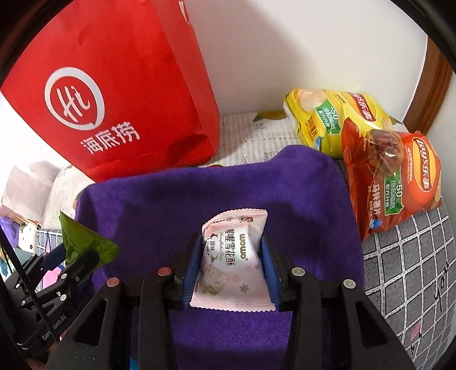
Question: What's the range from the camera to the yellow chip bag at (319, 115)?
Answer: 6.5in

